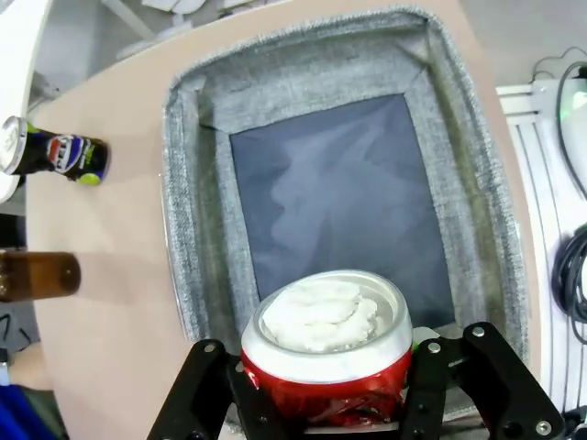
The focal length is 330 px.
Seen from the camera, the spot at (131, 190) lies at a depth of 31.9 cm.
The picture puts the spot at (142, 152) at a depth of 32.0 cm.
The spot at (412, 278) appears at a camera distance of 25.2 cm.
The estimated distance from the spot at (69, 260) to the spot at (142, 152) is 15.3 cm.
The direct distance between the spot at (131, 190) and the spot at (412, 278) works out to 28.4 cm.
The camera sees the spot at (515, 198) at a depth of 24.6 cm.
The spot at (354, 115) is at a depth of 27.1 cm.
